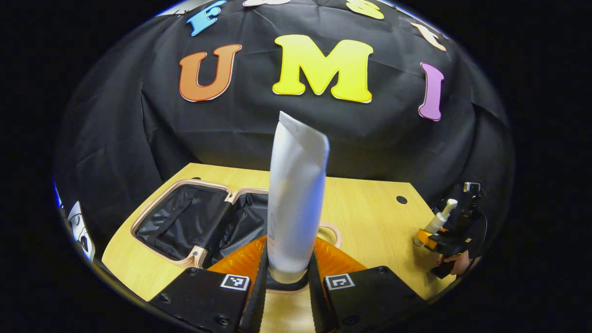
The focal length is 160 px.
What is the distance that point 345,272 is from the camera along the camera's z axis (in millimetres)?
72

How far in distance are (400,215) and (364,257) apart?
0.812ft

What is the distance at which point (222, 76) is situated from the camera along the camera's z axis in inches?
16.45

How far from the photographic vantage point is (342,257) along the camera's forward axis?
3.68 inches

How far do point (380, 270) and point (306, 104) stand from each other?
1.684 feet

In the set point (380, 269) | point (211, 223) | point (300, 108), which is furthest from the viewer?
point (300, 108)

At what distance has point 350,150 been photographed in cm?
55.2

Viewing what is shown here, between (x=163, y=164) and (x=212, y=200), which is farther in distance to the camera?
(x=163, y=164)

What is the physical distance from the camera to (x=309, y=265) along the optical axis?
9.0 centimetres

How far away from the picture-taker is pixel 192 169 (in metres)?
0.581

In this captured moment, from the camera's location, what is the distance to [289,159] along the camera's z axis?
2.88 inches

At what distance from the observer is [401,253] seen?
0.932 feet

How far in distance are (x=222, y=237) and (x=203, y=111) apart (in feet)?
1.689

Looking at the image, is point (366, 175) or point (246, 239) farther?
point (366, 175)

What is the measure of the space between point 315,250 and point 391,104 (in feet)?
1.898

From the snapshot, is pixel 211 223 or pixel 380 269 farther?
pixel 211 223

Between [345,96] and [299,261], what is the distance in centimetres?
52.3

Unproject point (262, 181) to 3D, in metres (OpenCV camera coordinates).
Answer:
(-0.126, 0.063, 0.558)

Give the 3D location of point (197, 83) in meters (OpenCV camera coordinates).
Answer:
(-0.379, -0.374, 0.422)

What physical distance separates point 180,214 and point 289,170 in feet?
1.389

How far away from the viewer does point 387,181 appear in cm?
62.2

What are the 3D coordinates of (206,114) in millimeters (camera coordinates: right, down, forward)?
(-346, -235, 495)

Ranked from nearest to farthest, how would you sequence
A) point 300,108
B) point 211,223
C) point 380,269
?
point 380,269, point 211,223, point 300,108
